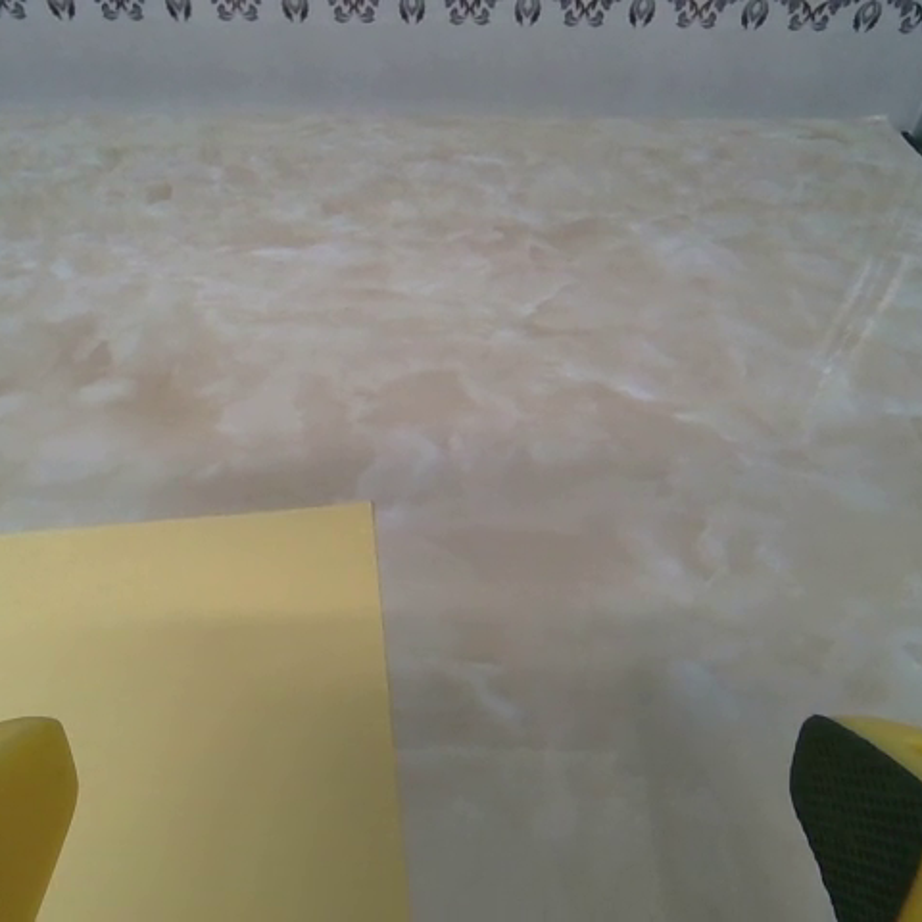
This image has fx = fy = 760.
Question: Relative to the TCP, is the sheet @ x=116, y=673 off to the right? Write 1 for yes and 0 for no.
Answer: 0

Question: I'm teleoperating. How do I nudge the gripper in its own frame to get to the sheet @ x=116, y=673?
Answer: 7.9 cm left, 5.2 cm down, 7.5 cm forward

